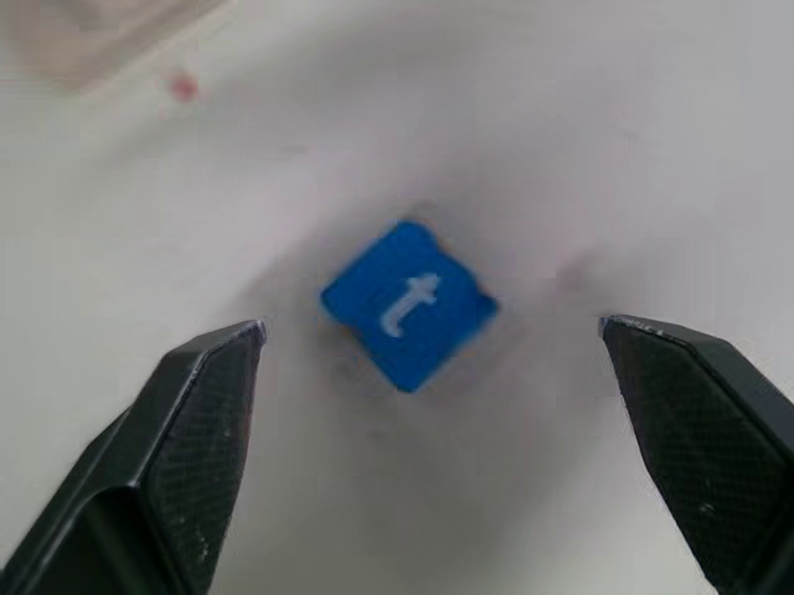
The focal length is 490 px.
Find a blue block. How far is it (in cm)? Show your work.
Location: (406, 298)
Edge pixels: (363, 253), (453, 351)
Span in pixels = √((453 − 363)² + (351 − 253)²) = 133 px
Physical span ≈ 3.1 cm
Distance = focal length × physical span ÷ span in pixels = 490 × 3.1 ÷ 133 = 11.4 cm
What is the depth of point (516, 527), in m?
0.10
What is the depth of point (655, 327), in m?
0.09
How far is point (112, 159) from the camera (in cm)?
12.1
